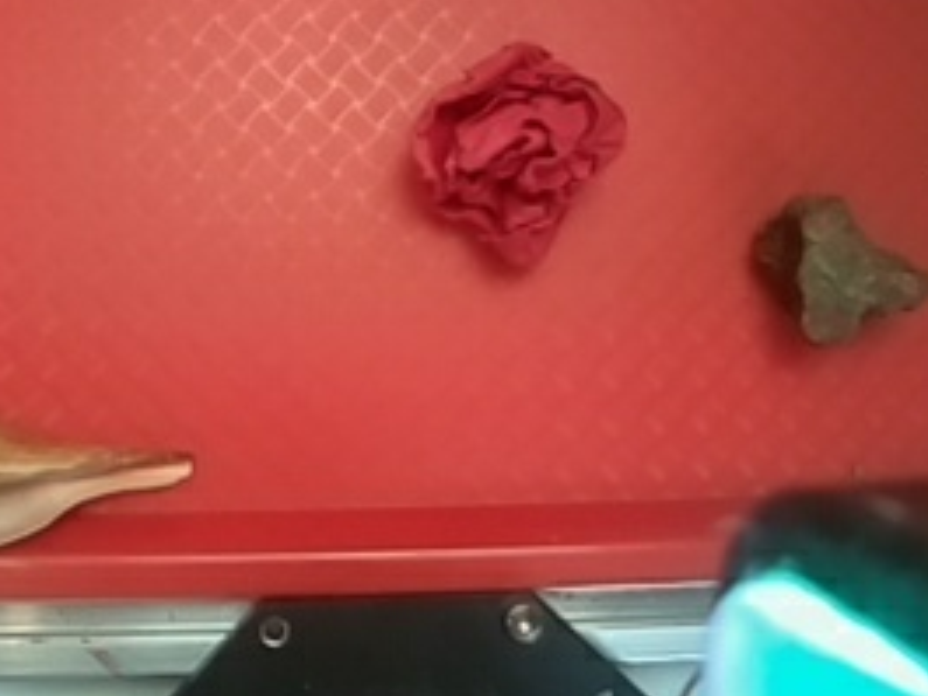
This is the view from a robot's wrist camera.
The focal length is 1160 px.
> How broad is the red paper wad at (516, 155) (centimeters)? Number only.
4.2
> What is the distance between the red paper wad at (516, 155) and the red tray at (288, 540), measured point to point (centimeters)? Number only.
10.6
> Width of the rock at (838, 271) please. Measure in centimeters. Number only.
2.5
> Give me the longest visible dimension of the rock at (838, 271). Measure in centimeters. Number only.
3.6
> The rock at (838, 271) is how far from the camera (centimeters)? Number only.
26.7
